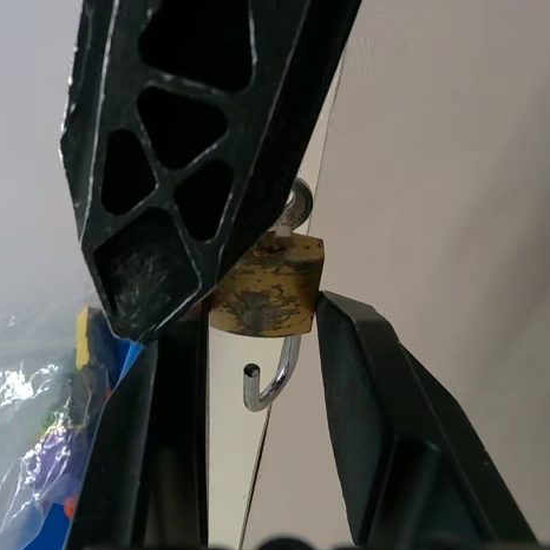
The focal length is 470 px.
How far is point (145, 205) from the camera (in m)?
0.06
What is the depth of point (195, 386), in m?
0.07
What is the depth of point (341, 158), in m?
0.33
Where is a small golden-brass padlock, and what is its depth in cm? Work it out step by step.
Position in the image: (267, 295)
Endpoints: (258, 336), (274, 235)
Span in the image = sqrt((274 - 258)^2 + (336 - 235)^2) = 102 px
Real span: about 2.2 cm
Depth = focal length * real span / span in the image = 470 * 2.2 / 102 = 10.1 cm
